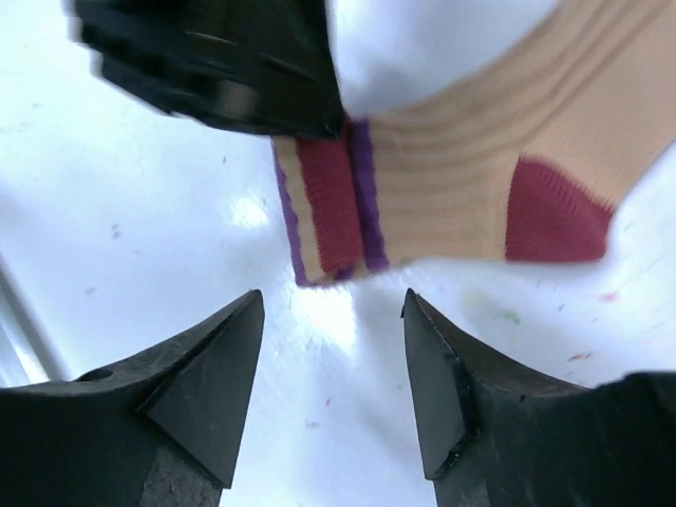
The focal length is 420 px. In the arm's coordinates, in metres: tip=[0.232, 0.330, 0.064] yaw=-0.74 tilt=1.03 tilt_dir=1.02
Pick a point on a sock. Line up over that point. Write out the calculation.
Sock: at (512, 166)
Where the gripper would land: (369, 303)
Error right in the image ≈ 0.066 m
Error up in the image ≈ 0.058 m
Image right, in the arm's axes = (cos(yaw), sin(yaw)) = (cos(-0.74), sin(-0.74)) = (0.738, -0.674)
Image up, in the arm's axes = (-sin(yaw), cos(yaw)) = (0.674, 0.738)
Move = error right * image right + error up * image up = 0.066 * (0.738, -0.674) + 0.058 * (0.674, 0.738) = (0.088, -0.002) m
Target = tip + move = (0.232, 0.330) + (0.088, -0.002) = (0.320, 0.328) m
Length of the move = sqrt(0.088^2 + (-0.002)^2) = 0.088 m
Lined up already (within 0.02 m)? 0.088 >= 0.02, so no
